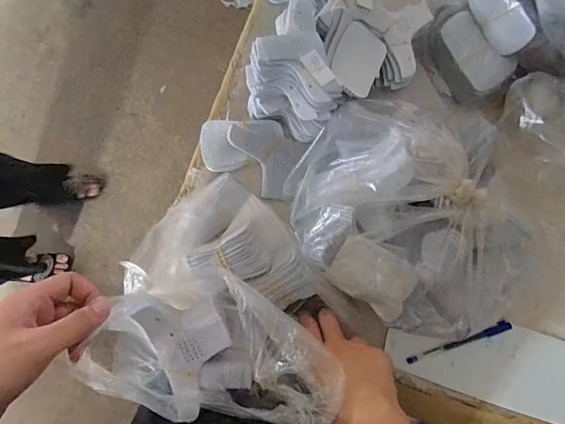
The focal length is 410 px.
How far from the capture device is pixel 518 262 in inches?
19.47

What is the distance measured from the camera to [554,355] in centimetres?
54.2

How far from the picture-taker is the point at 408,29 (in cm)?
56.4

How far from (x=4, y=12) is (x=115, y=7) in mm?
420

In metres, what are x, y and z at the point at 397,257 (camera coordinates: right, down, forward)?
(0.123, 0.049, 0.452)

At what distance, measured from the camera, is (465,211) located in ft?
1.480

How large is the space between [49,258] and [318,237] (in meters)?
1.179

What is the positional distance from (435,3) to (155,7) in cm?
127.5

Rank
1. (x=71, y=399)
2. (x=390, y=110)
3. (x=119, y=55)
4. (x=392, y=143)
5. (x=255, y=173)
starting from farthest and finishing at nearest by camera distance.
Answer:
(x=119, y=55), (x=71, y=399), (x=255, y=173), (x=390, y=110), (x=392, y=143)

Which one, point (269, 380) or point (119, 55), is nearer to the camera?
point (269, 380)

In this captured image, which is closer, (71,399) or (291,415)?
(291,415)

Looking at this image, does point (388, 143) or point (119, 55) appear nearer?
point (388, 143)

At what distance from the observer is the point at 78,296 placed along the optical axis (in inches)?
13.60

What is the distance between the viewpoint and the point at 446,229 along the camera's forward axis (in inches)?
17.87

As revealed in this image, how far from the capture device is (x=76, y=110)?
1481 millimetres

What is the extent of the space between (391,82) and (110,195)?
1143mm

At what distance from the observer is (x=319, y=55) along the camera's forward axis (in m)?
0.470

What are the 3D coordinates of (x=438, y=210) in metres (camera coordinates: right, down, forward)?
(0.172, -0.002, 0.459)

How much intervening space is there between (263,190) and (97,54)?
4.319 feet

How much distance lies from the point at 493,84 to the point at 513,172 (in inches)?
5.95

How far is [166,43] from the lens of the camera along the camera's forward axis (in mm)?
1506

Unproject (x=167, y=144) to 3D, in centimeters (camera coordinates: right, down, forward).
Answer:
(-41.5, -24.6, 145.6)

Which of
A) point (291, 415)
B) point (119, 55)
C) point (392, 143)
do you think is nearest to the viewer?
point (291, 415)
